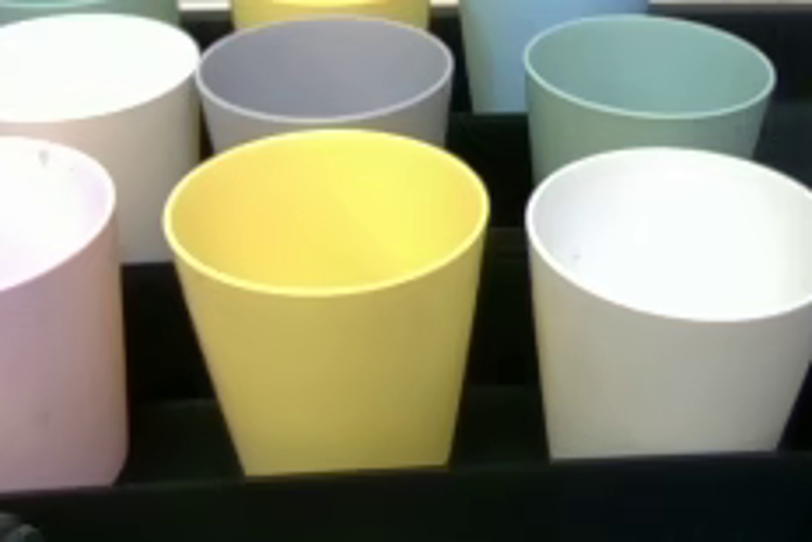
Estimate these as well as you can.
**Question:** Tell me if the yellow cup at x=323, y=222 would slide into a 1 inch opening without touching the sides.
A: No
B: Yes
**Answer:** A

**Question:** Which is farther from the spot the photo was taken from, the shallow black plastic tray or the white cup at x=687, y=246?
A: the shallow black plastic tray
B: the white cup
**Answer:** B

**Question:** Quick one: depth of the yellow cup at x=323, y=222?
A: 11.7 inches
B: 24.7 inches
**Answer:** A

